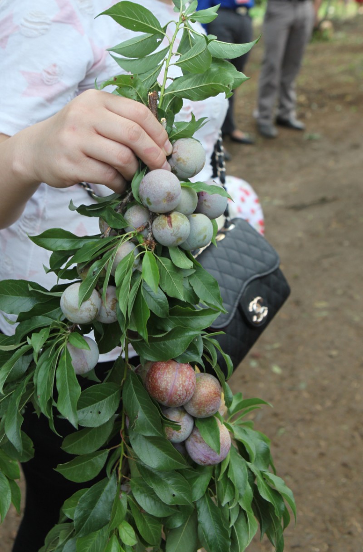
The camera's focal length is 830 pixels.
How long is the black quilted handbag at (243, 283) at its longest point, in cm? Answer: 25
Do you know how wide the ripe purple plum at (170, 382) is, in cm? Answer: 4
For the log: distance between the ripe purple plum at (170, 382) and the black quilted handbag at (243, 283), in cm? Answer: 28
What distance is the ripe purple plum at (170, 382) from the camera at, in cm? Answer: 69
